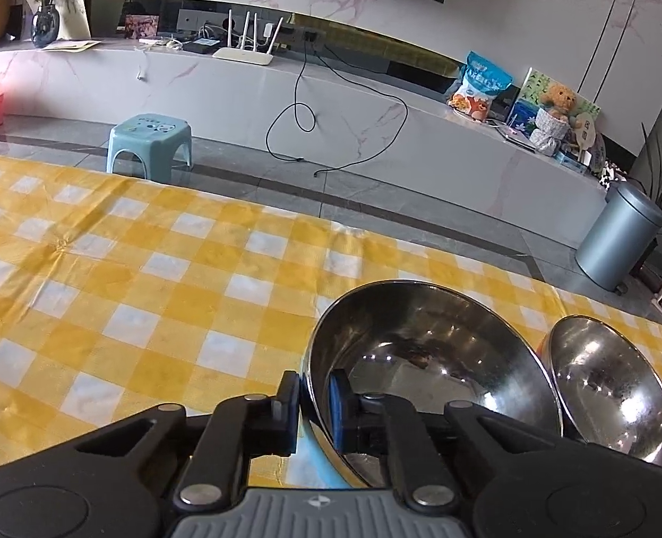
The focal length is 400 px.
Query: Is point (566, 24) further away from the camera than point (223, 224)? Write 1 for yes and 0 for no.
Result: 1
Query: Which sits closer to the camera, point (581, 235) or point (514, 364), in this frame?
Result: point (514, 364)
Query: How far is point (566, 24) away from point (467, 370)? (Unit: centimeters) Just the number.
Result: 167.7
Query: What's the as-the-crow-flies distance from point (514, 364) to point (223, 224)? (Unit: centimeters) Just the number.
Result: 24.5
